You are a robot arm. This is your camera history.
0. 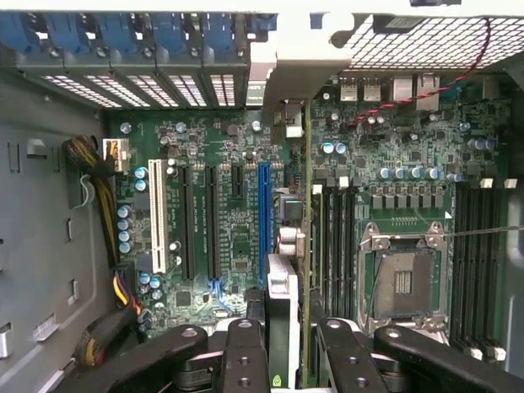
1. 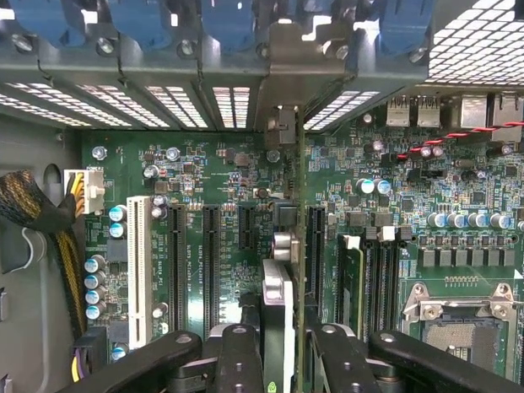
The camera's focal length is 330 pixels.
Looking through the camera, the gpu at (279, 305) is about 12.2 centimeters away.
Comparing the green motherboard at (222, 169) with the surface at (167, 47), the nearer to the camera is the surface at (167, 47).
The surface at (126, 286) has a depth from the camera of 19.6 centimeters.
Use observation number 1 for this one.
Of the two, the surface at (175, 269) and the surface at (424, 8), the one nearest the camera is the surface at (424, 8).
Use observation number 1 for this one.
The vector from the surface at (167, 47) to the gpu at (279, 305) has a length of 9.2 centimeters.
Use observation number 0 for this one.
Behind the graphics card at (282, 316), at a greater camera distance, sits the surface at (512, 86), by 13.6 centimeters.
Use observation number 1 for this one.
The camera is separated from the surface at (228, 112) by 14.0 centimeters.
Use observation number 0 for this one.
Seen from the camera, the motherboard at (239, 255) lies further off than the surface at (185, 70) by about 11.1 centimeters.
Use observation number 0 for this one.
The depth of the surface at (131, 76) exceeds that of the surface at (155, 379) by 7.6 centimeters.
